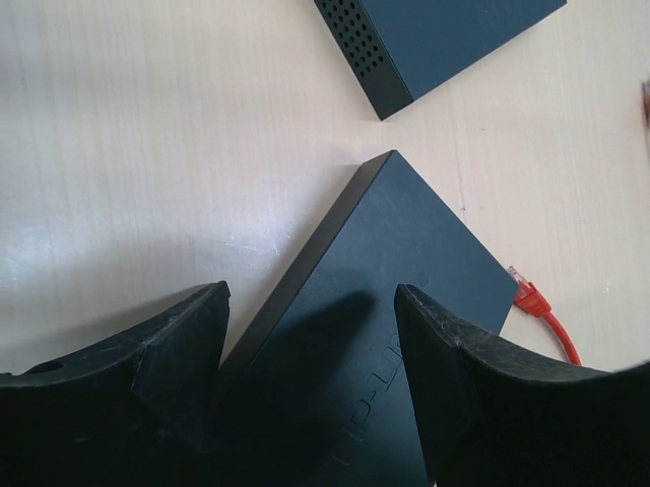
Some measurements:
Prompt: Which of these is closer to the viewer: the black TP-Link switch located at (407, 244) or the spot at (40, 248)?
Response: spot at (40, 248)

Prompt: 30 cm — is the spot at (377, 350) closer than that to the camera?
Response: Yep.

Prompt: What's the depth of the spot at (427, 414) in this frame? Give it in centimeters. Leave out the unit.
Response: 10.6

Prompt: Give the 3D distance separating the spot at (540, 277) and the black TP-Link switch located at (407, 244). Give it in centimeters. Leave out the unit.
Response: 13.5

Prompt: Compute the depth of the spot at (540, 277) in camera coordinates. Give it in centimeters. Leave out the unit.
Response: 24.9

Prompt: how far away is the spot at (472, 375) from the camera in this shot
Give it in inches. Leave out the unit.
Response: 2.8

